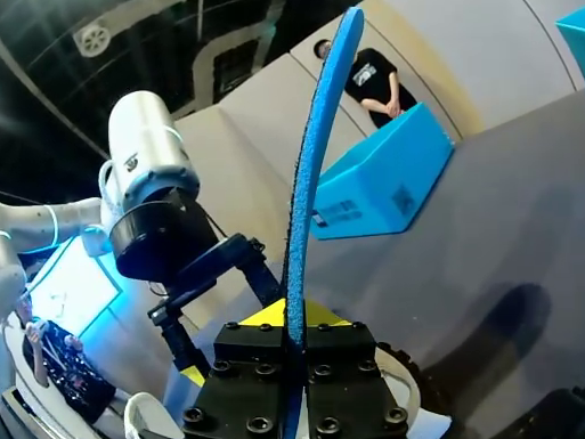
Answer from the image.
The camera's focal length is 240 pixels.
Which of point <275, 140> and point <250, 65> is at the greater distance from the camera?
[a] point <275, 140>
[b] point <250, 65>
[b]

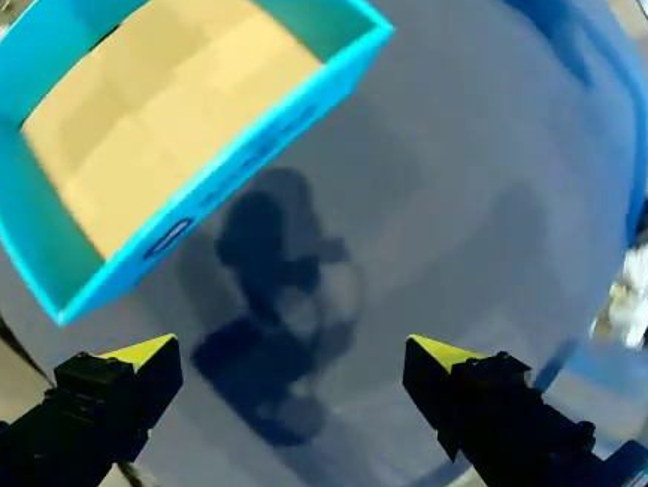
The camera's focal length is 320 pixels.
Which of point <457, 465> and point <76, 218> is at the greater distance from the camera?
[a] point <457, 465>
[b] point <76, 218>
[a]

